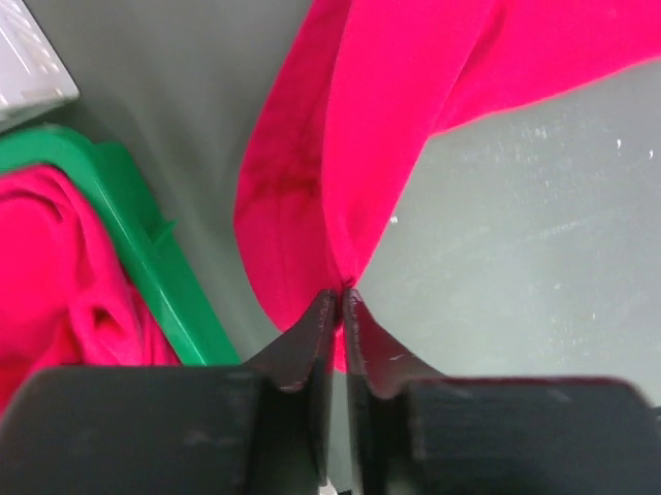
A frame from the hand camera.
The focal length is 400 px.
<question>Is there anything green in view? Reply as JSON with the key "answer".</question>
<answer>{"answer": "yes"}</answer>
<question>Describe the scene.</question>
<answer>A dark two-fingered gripper is pinching a bright pinkish-red cloth over a grey surface. To the left is a green-rimmed container with more cloth of a similar colour in it. Part of a pale, whitish object shows in the top left corner.</answer>
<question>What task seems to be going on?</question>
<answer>The gripper seems to be picking up or arranging a piece of fabric.</answer>
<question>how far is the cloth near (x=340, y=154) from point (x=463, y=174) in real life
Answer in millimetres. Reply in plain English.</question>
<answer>I'd say 88 millimeters.</answer>
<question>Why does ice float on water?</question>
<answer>Ice floats because it is less dense than liquid water.</answer>
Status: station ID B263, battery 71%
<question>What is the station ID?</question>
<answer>The station ID is B263.</answer>
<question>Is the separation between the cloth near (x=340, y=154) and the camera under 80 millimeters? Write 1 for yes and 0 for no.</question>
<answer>0</answer>
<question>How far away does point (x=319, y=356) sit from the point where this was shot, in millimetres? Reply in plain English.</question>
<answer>Approximately 92 millimeters.</answer>
